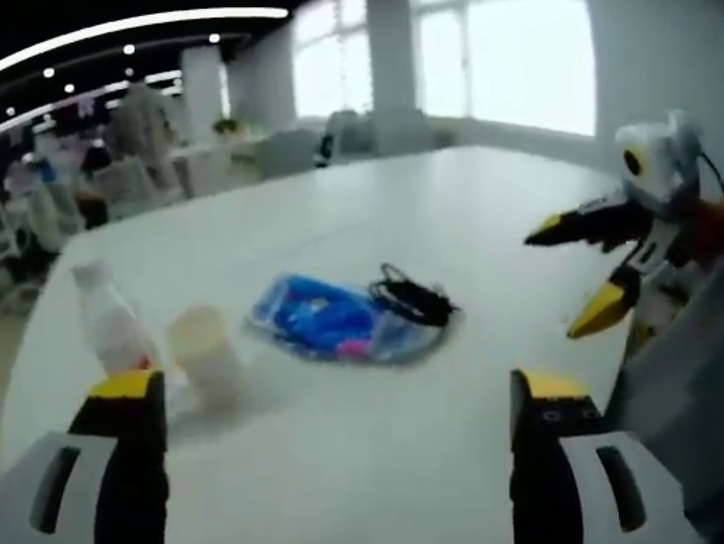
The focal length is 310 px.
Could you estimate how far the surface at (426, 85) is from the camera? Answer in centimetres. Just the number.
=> 261.4
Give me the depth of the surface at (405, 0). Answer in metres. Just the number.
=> 2.239
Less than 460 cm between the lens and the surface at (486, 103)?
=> Yep
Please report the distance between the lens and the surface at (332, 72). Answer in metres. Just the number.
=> 3.474
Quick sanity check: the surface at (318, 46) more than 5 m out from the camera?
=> Nope
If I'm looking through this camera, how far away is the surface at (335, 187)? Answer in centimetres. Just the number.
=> 98.1
